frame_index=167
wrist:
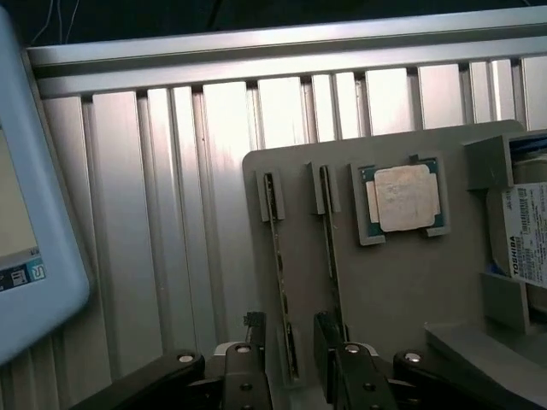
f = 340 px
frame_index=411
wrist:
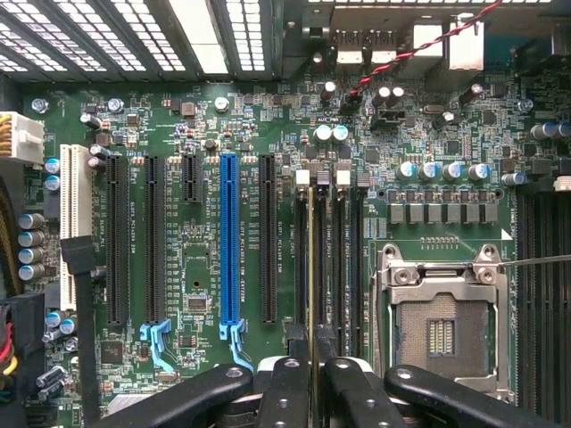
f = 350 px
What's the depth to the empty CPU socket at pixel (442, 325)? 19.3 centimeters
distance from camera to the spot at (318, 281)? 19.2 centimeters
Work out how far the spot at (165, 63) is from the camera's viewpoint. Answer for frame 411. 17.4 centimeters
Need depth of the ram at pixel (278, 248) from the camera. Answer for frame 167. 23.3 centimeters
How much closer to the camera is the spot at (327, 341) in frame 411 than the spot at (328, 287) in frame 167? 10.4 centimeters
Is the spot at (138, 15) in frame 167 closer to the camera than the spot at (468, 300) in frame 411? no
